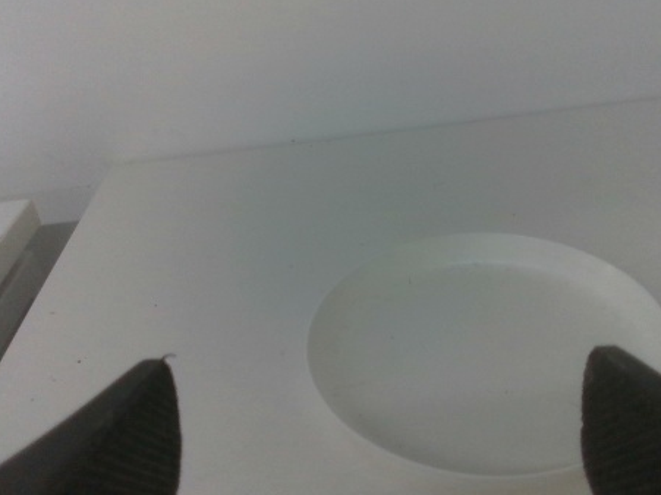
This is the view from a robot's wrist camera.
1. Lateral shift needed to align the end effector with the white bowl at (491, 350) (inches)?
2.6 right
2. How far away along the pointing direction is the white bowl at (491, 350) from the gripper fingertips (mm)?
199
